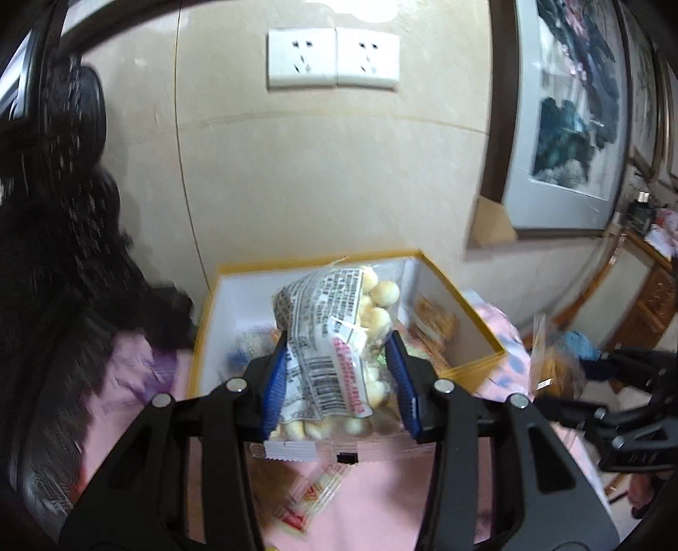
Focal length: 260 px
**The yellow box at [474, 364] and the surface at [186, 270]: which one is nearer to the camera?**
yellow box at [474, 364]

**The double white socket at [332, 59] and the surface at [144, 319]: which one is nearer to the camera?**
double white socket at [332, 59]

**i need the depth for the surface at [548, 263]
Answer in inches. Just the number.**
22.1

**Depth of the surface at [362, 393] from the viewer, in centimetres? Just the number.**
10.3

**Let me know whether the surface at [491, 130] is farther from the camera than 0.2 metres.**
Yes

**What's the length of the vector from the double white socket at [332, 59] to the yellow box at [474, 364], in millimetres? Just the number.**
389

